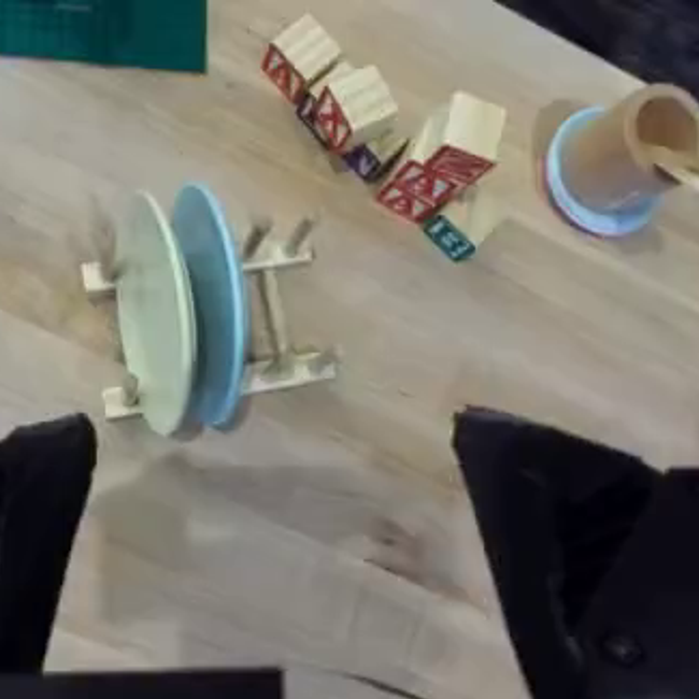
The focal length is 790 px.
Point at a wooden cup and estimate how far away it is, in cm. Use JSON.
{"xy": [611, 175], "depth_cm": 44.7}
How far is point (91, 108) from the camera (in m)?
0.444
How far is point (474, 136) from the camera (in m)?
0.388
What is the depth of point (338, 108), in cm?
41.1
